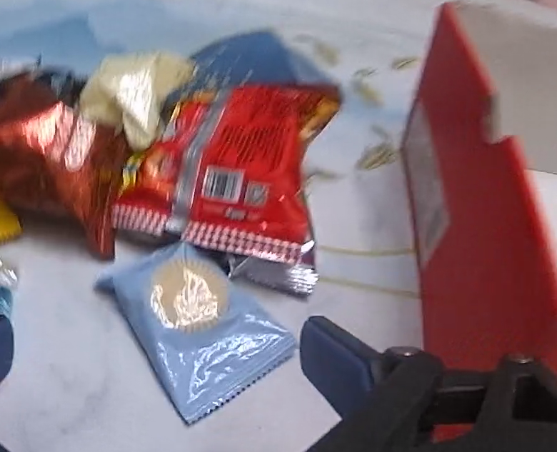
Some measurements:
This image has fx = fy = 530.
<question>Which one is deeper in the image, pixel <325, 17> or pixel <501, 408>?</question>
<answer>pixel <325, 17></answer>
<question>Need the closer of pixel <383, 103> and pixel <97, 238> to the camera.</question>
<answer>pixel <97, 238></answer>
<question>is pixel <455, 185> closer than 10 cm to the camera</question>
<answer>no</answer>
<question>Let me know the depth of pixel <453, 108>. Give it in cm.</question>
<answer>24.0 cm</answer>
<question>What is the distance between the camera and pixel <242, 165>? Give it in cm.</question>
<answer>25.0 cm</answer>
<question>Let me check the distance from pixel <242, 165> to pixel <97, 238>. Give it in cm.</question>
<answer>7.9 cm</answer>
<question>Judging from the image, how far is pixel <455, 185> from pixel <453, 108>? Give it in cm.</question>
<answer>3.7 cm</answer>
